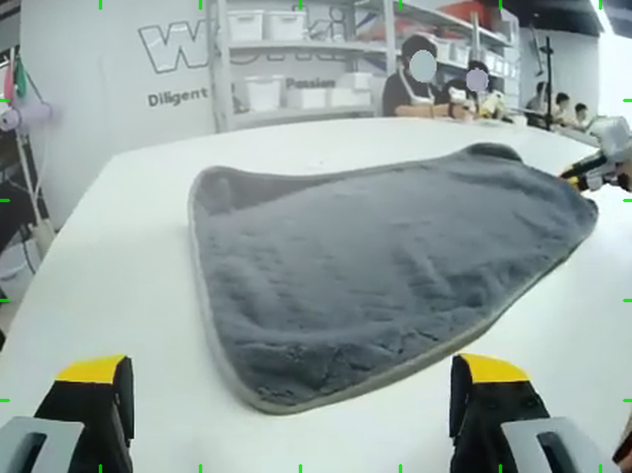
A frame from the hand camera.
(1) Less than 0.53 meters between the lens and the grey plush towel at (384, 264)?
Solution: Yes.
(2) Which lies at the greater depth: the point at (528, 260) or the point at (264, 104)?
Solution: The point at (264, 104).
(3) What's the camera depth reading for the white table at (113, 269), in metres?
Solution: 0.262 meters.
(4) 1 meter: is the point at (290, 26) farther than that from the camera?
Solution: Yes.
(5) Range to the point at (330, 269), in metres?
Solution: 0.253 meters.
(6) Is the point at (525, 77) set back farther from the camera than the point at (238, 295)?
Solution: Yes.
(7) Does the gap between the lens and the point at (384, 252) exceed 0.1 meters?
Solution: Yes.
